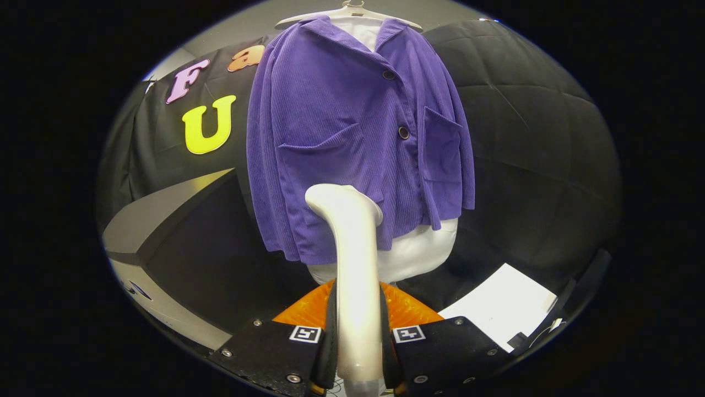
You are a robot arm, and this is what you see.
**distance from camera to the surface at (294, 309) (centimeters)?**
9.0 centimeters

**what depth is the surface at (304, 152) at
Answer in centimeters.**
23.7 centimeters

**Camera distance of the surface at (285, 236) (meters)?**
0.285 meters

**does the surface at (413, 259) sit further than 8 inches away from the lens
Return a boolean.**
true

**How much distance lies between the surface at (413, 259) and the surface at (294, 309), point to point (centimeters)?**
30.6 centimeters

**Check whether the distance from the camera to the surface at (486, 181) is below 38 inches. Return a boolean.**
true

